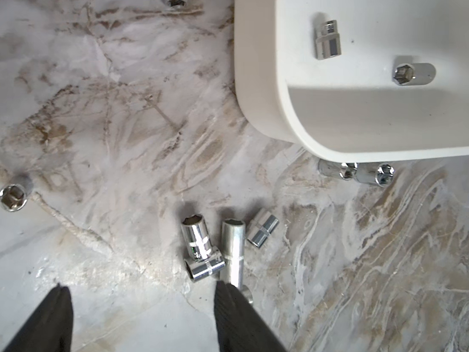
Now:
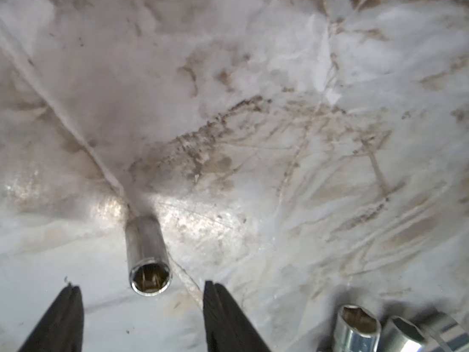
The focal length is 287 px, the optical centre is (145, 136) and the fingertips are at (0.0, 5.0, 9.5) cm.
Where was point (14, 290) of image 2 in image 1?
out of view
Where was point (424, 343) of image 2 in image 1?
[245, 228]
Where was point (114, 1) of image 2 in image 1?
out of view
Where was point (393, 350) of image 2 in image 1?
[230, 241]
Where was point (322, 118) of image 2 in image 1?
[114, 90]
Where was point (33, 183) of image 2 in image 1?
out of view
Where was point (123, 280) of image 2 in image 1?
[14, 226]
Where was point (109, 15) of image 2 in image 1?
out of view
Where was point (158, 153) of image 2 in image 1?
[16, 131]
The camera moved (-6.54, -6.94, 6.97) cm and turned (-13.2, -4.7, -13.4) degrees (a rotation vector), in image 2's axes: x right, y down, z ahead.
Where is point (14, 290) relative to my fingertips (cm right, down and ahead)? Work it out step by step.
In image 1: out of view, so can't triangulate
Estimated depth: about 12.6 cm
Right of the camera: about -5.7 cm
Down from the camera: about 6.3 cm
Offset = (right, down, depth) - fingertips = (-5.7, 6.3, 12.6) - (0.0, 5.0, 9.5) = (-5.7, 1.3, 3.1) cm
Between the fingers? no
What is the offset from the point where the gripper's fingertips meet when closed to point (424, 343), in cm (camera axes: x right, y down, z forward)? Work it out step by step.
In image 1: (245, 228)
Lens distortion: small
With the camera's turn undone = (245, 228) rotated by (13.2, 4.7, 13.4) degrees = (250, 184)
Shift in x = 250 - 424 = -174 px
Pixels from centre = 250 - 145 = 105 px
Depth = (focal length * move right - pixels from centre * move ahead) / shift = (287 * (-6.54) - 105 * 6.97) / (-174) = (-1876.98 - 731.85) / (-174) = -2608.83 / (-174) = 15.0 cm
Right of the camera: about 14.7 cm
Down from the camera: about 10.1 cm
Offset = (right, down, depth) - fingertips = (14.7, 10.1, 15.0) - (0.0, 5.0, 9.5) = (14.7, 5.1, 5.5) cm
Between the fingers? no
